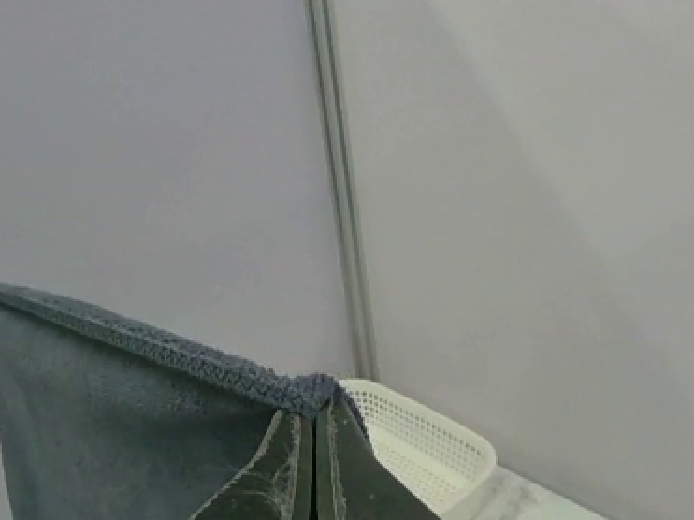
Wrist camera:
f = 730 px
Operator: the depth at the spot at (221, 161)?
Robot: ~1018 mm.
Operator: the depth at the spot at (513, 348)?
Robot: ~1021 mm.
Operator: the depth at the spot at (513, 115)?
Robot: ~892 mm.
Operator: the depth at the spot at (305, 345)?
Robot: ~1203 mm.
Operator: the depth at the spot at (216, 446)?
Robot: ~177 mm.
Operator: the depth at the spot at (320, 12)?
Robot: ~1055 mm.
